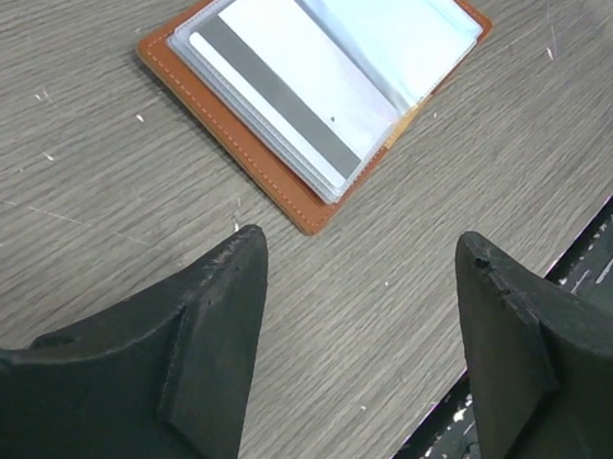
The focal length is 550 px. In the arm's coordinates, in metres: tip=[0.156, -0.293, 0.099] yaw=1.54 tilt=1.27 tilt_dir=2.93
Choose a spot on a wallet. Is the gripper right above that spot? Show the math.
Wallet: pixel (307, 209)
Spot straight below the gripper: (254, 285)
Error right in the image ≈ 0.018 m
Error up in the image ≈ 0.032 m
Image right, in the arm's axes = (cos(yaw), sin(yaw)) = (cos(1.54), sin(1.54)) = (0.031, 1.000)
Image up, in the arm's axes = (-sin(yaw), cos(yaw)) = (-1.000, 0.031)
Move = error right · image right + error up · image up = 0.018 · (0.031, 1.000) + 0.032 · (-1.000, 0.031) = (-0.031, 0.019) m
New position = tip + move = (0.156, -0.293) + (-0.031, 0.019) = (0.125, -0.274) m
Distance to move = √((-0.031)² + 0.019²) = 0.036 m
Lined up (within 0.02 m)? 0.036 ≥ 0.02, so no
